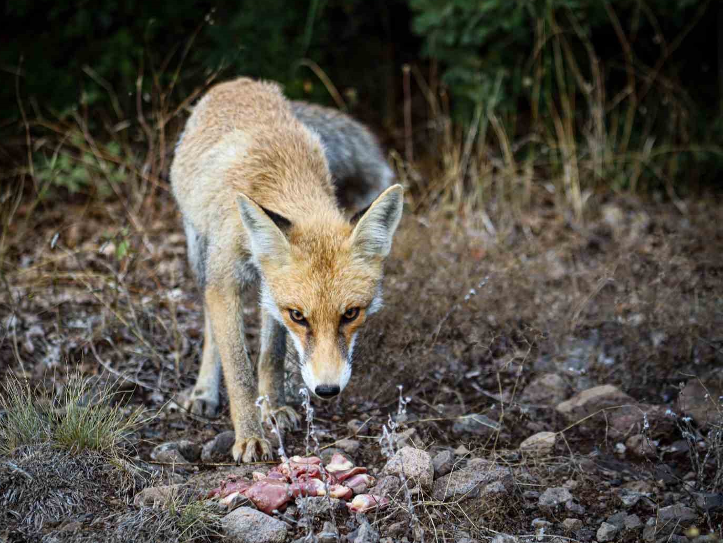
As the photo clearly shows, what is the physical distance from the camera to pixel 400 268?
17.8ft

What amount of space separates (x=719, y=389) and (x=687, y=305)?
81 cm

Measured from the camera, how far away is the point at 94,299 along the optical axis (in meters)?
5.43

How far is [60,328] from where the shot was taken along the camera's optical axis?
5009mm

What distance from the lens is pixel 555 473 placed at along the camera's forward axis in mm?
3729

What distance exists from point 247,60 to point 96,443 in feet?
16.0

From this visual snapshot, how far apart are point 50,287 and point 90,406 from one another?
8.07 ft

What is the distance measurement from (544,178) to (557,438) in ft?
15.3

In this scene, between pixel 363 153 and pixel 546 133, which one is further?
pixel 546 133

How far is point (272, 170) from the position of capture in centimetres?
418

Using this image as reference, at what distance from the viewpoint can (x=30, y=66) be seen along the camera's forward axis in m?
7.28

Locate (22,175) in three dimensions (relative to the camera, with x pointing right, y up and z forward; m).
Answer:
(-2.29, 0.65, 5.16)

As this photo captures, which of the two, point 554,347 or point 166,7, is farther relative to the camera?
point 166,7

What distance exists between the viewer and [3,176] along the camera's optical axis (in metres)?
5.76

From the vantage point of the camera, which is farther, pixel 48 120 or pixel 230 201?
pixel 48 120

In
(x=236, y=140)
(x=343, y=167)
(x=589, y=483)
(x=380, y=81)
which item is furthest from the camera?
(x=380, y=81)

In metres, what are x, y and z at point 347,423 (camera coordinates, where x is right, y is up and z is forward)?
(-0.08, -0.83, 4.23)

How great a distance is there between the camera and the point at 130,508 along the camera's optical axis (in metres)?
3.17

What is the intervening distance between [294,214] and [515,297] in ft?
6.42

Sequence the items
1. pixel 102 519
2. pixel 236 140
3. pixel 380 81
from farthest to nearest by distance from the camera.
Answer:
pixel 380 81, pixel 236 140, pixel 102 519

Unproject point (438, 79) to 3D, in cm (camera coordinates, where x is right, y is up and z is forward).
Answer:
(91, 226, 912)

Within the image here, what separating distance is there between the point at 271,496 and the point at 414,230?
284 cm

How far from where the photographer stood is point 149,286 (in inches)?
224
